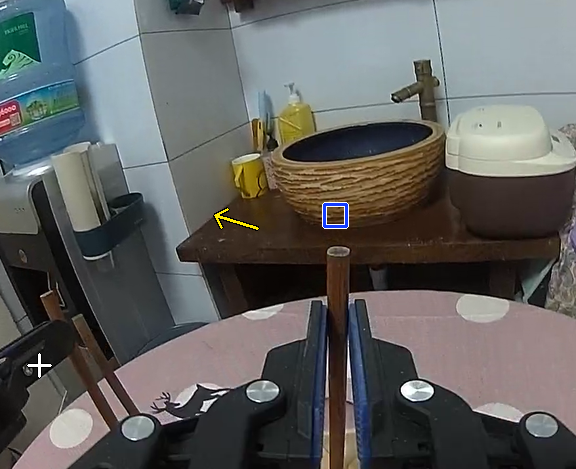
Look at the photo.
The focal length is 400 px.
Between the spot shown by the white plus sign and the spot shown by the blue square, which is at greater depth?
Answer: Seen from the camera, of the spot shown by the white plus sign and the spot shown by the blue square the further one is the spot shown by the blue square.
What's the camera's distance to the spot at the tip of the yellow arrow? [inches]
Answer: Relative to the camera, the spot at the tip of the yellow arrow sits at a depth of 40.5 in.
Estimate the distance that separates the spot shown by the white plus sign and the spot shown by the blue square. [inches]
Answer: The distance separating the spot shown by the white plus sign and the spot shown by the blue square is roughly 26.0 in.
